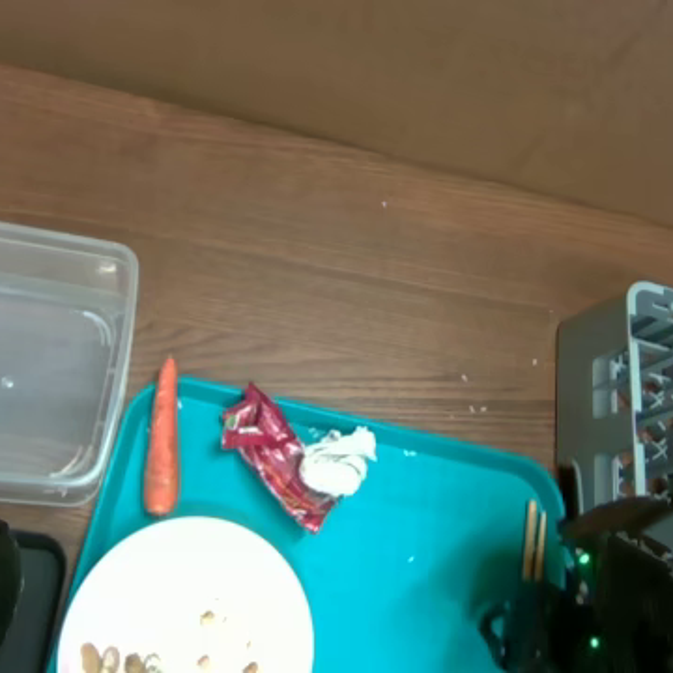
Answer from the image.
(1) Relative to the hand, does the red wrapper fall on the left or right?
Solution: left
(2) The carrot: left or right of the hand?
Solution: left
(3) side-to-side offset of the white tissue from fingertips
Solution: right by 24 millimetres
